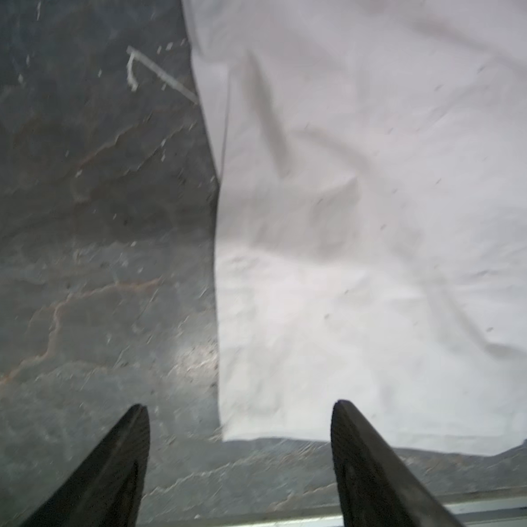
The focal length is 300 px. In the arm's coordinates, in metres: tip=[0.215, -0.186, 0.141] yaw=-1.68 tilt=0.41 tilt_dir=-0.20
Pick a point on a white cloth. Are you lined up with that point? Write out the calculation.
White cloth: at (438, 141)
Going straight down, the gripper lands at: (229, 319)
Error right in the picture ≈ 0.152 m
Error up in the picture ≈ 0.122 m
Picture right, in the arm's axes = (cos(yaw), sin(yaw)) = (cos(-1.68), sin(-1.68)) = (-0.109, -0.994)
Picture up, in the arm's axes = (-sin(yaw), cos(yaw)) = (0.994, -0.109)
Move = error right * picture right + error up * picture up = 0.152 * (-0.109, -0.994) + 0.122 * (0.994, -0.109) = (0.105, -0.164) m
Goal = tip + move = (0.215, -0.186) + (0.105, -0.164) = (0.320, -0.350) m
Distance to move = sqrt(0.105^2 + (-0.164)^2) = 0.195 m
Lined up (within 0.02 m)? 0.195 >= 0.02, so no
